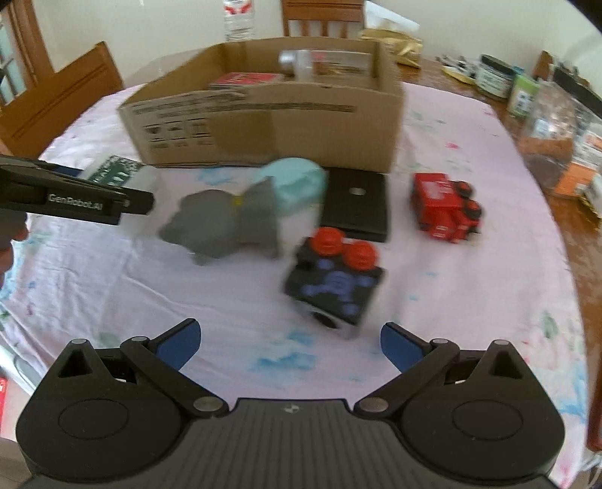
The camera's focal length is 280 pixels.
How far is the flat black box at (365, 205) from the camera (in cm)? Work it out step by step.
Actual span ≈ 4.8 cm
Endpoints: (323, 200), (388, 208)
Apparent span = √((388 − 323)² + (208 − 200)²) = 65 px
Distance = focal length × actual span / apparent span = 280 × 4.8 / 65 = 20.7 cm
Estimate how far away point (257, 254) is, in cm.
18.6
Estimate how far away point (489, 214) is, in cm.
19.7
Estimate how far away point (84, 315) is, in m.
0.17
